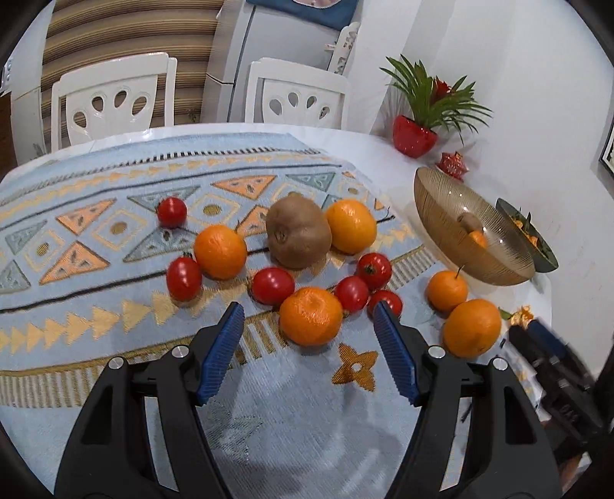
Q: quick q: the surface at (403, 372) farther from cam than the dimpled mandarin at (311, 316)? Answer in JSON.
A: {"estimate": false}
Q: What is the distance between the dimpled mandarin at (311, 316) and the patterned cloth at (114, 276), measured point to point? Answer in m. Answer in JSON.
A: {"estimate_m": 0.158}
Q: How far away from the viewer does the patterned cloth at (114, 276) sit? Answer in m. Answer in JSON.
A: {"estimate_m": 0.143}
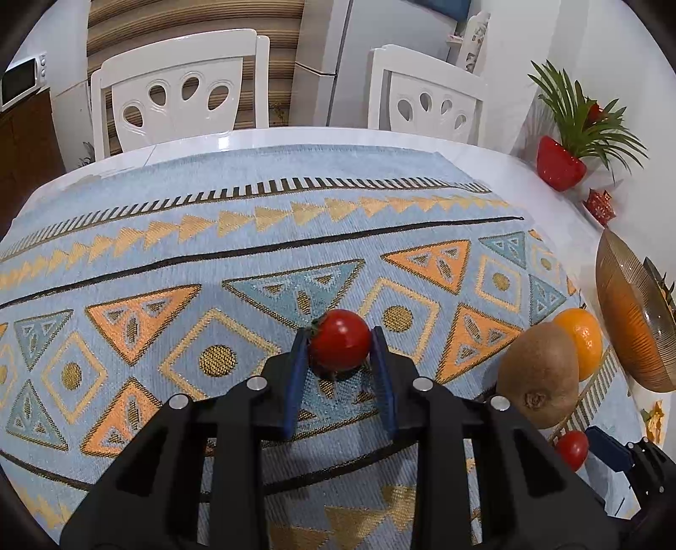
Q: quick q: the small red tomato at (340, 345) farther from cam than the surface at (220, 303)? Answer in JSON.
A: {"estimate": false}
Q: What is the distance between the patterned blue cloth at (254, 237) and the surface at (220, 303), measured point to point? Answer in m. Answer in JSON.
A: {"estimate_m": 0.051}
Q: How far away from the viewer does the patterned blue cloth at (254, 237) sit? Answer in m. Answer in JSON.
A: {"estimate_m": 0.162}
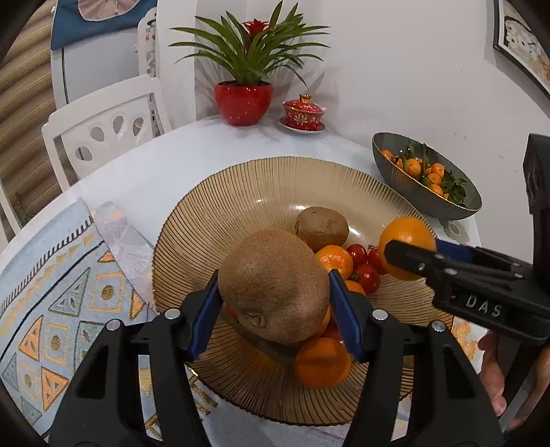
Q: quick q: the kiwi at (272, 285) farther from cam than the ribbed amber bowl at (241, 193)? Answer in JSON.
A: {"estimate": false}
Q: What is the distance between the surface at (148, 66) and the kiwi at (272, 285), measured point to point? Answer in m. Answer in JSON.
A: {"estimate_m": 0.820}
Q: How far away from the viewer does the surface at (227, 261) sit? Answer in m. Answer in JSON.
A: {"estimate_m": 0.093}
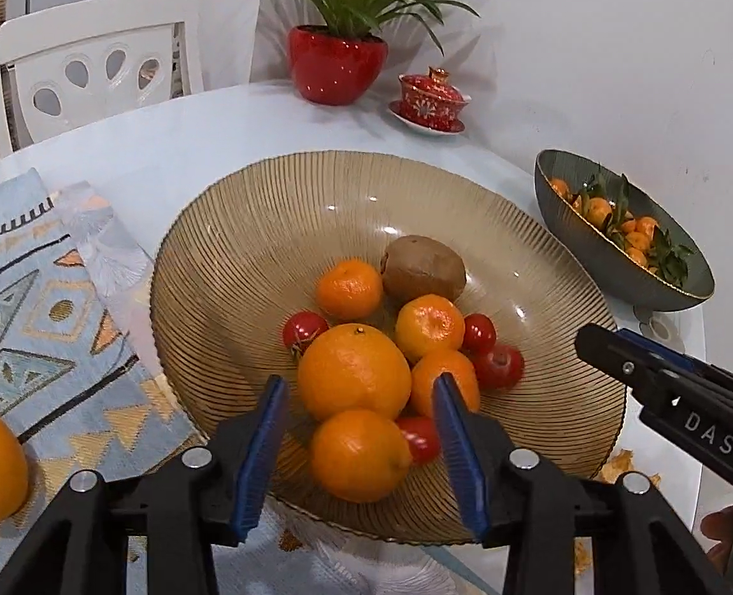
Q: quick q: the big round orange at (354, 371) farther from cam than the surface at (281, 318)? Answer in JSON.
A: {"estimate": false}
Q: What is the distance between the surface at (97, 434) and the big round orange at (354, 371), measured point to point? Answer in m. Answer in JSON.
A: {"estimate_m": 0.136}
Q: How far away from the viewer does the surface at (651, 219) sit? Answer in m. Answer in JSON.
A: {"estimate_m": 0.425}
